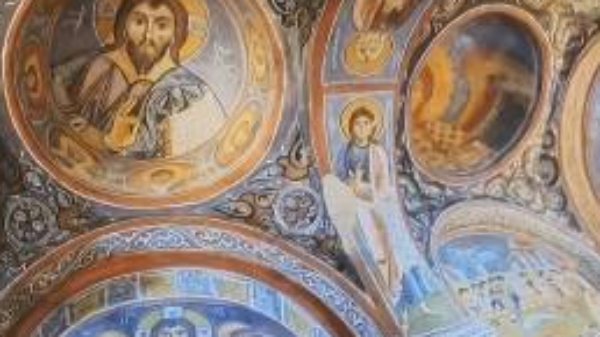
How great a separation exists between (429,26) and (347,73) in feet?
2.12

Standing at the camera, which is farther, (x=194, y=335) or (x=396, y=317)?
(x=194, y=335)

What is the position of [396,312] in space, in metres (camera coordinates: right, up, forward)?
(0.62, -0.94, 8.91)

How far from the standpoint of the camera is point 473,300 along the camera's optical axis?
9.47 meters

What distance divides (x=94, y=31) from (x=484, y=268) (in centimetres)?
323

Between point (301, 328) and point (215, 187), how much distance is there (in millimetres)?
1224

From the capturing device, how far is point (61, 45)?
9.61m

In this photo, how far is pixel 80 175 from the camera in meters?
9.59

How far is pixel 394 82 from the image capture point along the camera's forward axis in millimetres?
9262

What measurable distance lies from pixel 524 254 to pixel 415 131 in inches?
45.3

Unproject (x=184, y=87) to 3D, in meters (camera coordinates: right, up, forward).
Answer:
(-0.84, 0.59, 9.86)

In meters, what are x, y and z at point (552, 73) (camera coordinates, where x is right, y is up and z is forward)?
(1.70, 0.64, 9.42)

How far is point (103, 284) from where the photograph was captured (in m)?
9.91

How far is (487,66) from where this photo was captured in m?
9.68

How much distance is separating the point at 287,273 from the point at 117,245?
1258 millimetres

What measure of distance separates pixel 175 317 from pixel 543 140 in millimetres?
3084

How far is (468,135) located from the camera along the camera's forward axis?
980 cm

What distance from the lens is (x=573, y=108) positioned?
31.1ft

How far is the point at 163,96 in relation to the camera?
9.86 m
